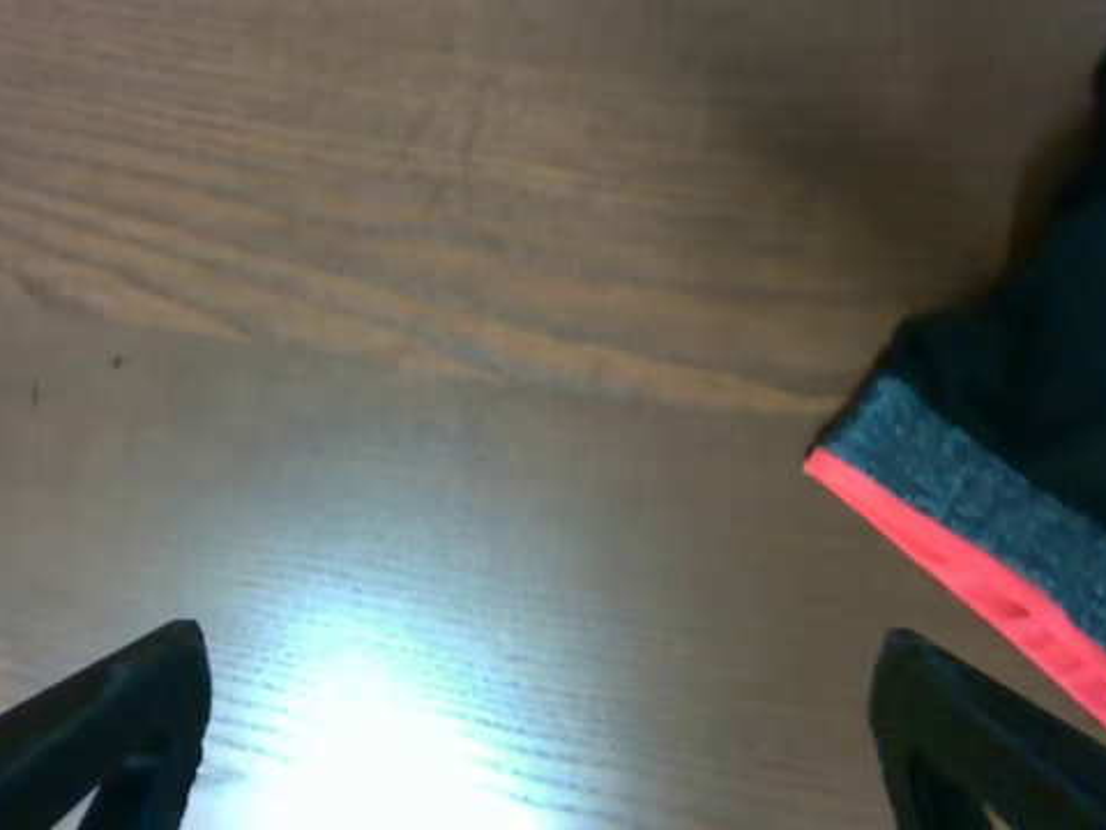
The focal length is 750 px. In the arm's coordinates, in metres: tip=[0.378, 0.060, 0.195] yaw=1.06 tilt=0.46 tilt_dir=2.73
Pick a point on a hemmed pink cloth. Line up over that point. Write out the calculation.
Hemmed pink cloth: at (1003, 598)
Spot straight below the gripper: (566, 516)
Gap right in the picture: about 0.167 m
Gap up in the picture: about -0.029 m
Picture right, in the arm's axes = (cos(yaw), sin(yaw)) = (cos(1.06), sin(1.06)) = (0.489, 0.872)
Picture up, in the arm's axes = (-sin(yaw), cos(yaw)) = (-0.872, 0.489)
Move = gap right * picture right + gap up * picture up = 0.167 * (0.489, 0.872) + (-0.029) * (-0.872, 0.489) = (0.107, 0.131) m
Target = tip + move = (0.378, 0.060) + (0.107, 0.131) = (0.485, 0.191) m
Distance to move = sqrt(0.107^2 + 0.131^2) = 0.169 m
Already lined up (within 0.02 m)? 0.169 >= 0.02, so no
